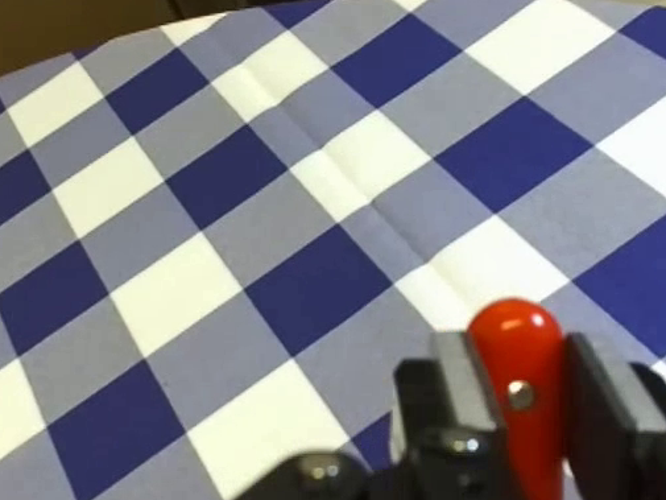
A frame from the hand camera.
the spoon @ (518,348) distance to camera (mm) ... 162
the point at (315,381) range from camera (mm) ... 326
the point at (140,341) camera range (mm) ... 368
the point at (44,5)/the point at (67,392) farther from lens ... point at (44,5)
